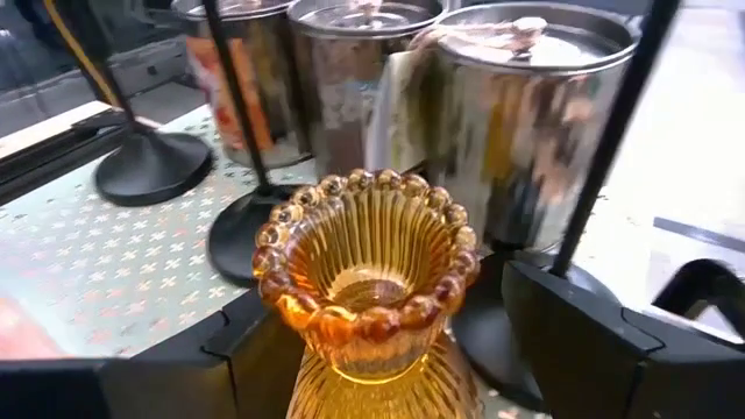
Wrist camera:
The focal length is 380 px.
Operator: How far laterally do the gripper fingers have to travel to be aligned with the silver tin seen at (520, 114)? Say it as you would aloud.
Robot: Four centimetres to the right.
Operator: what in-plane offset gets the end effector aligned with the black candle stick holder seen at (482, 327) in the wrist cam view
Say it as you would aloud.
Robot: Three centimetres to the right / three centimetres down.
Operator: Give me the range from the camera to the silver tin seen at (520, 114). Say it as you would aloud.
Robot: Thirteen centimetres.
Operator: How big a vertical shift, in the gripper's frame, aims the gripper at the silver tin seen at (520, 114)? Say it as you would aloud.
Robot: Four centimetres up.
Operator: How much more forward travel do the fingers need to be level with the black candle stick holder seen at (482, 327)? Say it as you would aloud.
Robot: Two centimetres.
